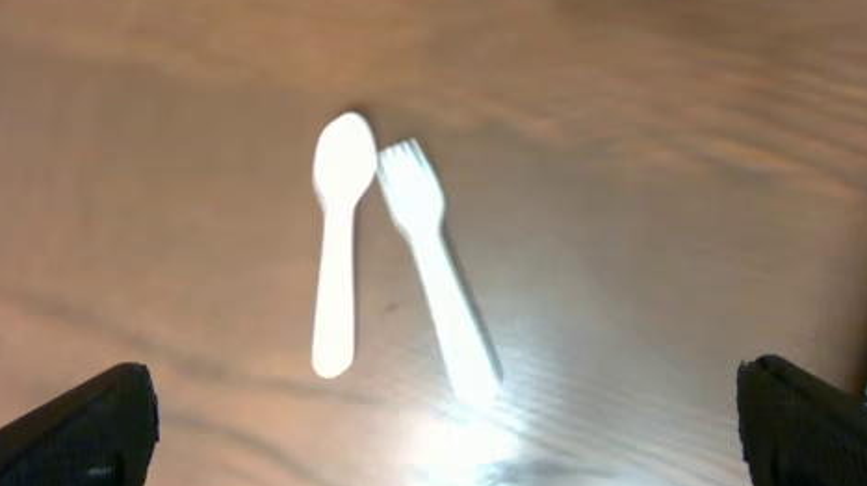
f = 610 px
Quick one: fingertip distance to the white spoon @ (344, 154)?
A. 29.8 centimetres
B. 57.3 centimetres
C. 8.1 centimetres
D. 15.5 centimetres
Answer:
A
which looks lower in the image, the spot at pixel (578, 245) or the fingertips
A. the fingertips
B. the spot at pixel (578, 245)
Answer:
A
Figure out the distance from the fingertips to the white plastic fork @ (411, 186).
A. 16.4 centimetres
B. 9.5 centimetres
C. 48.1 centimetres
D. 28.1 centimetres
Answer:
D
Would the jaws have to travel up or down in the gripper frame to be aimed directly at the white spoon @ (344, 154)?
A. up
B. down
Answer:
B
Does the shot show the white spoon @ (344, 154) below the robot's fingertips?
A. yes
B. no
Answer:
B
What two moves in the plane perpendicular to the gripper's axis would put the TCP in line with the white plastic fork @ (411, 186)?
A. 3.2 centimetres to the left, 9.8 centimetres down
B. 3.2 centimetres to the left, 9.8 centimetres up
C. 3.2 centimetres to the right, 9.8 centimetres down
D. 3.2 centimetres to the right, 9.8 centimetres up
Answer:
A
